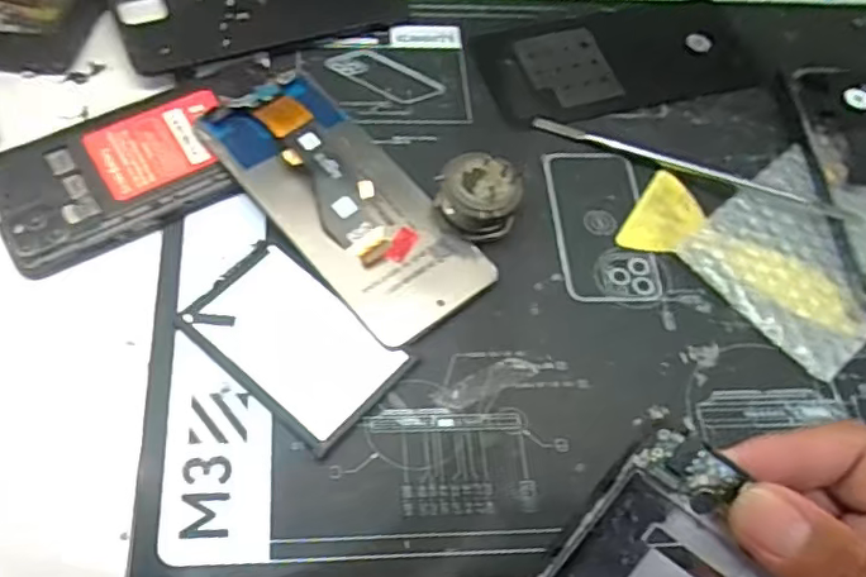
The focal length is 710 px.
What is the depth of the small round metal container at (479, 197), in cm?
34.3
